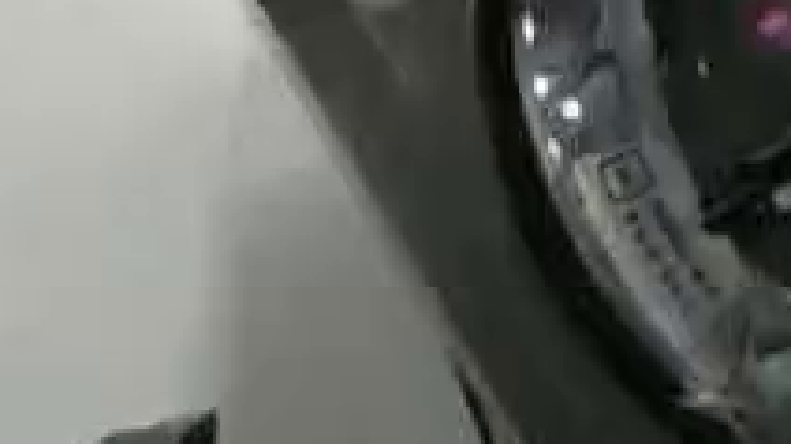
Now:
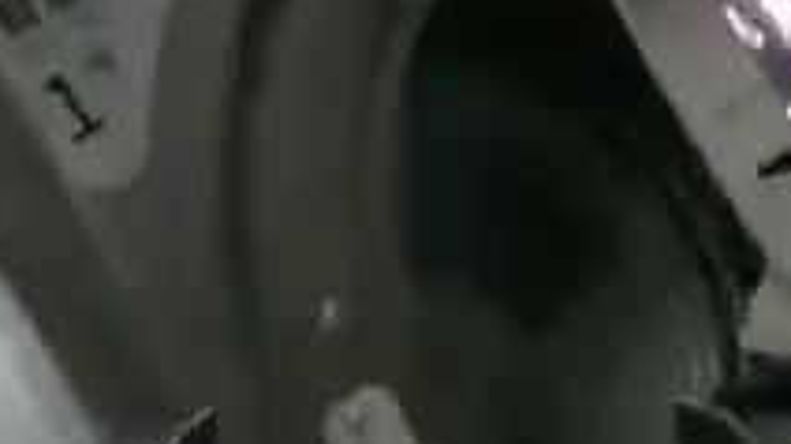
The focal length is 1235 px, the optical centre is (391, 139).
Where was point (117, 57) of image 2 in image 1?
out of view
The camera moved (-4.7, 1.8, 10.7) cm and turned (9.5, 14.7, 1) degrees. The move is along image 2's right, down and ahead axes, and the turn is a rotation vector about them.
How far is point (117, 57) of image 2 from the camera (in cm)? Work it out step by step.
Match in image 1: out of view, so can't triangulate
Depth: about 55.3 cm
